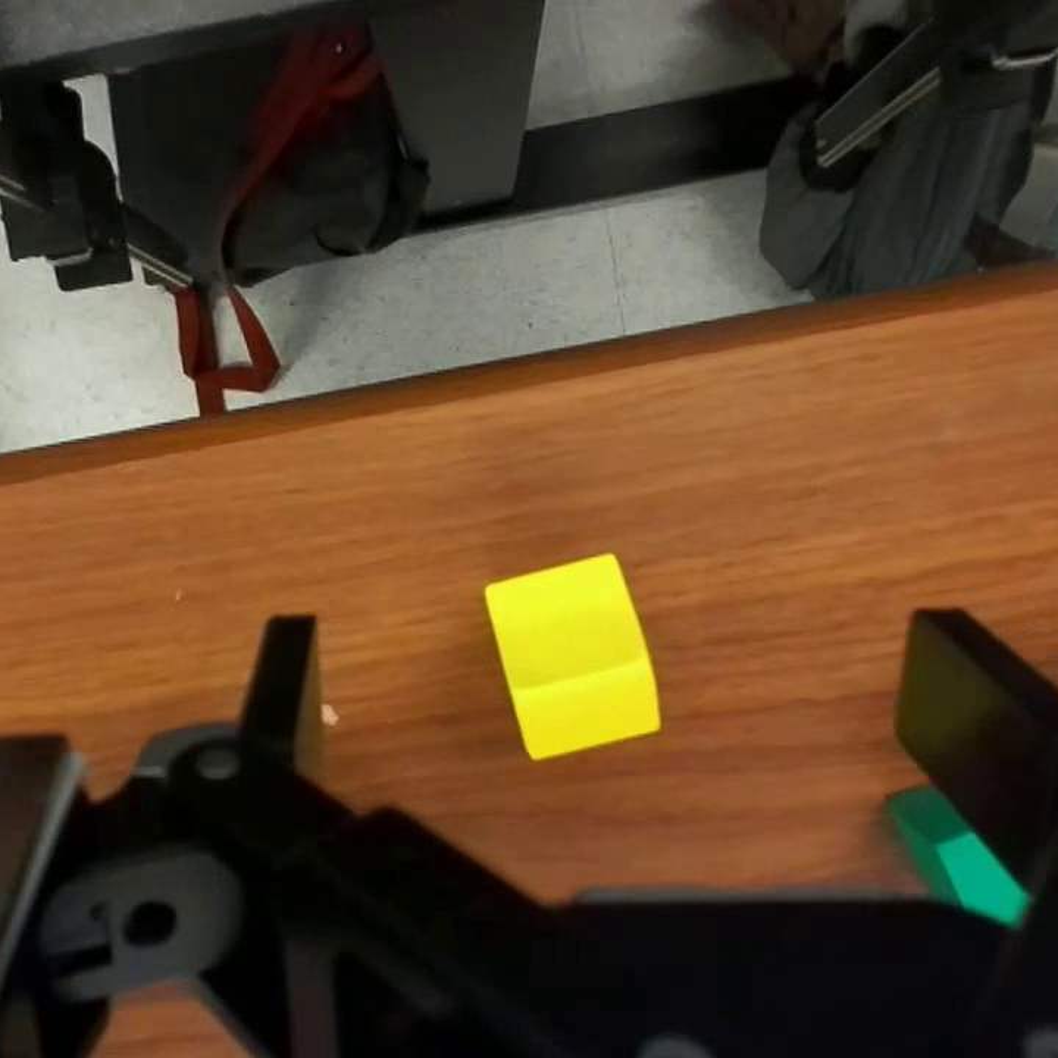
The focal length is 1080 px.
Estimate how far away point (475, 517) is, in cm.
26.5
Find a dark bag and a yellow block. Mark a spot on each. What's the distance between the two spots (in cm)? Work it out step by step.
Dark bag: at (275, 178), depth ≈ 76.3 cm
Yellow block: at (569, 634), depth ≈ 21.7 cm
Difference in the image plane ≈ 30.6 cm
Depth difference = 76.3 − 21.7 = 54.6 cm
Straight-line distance = √(difference in the image plane² + depth difference²) = √(30.6² + 54.6²) = 62.6 cm
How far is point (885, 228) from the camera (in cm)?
73.5
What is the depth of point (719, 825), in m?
0.268
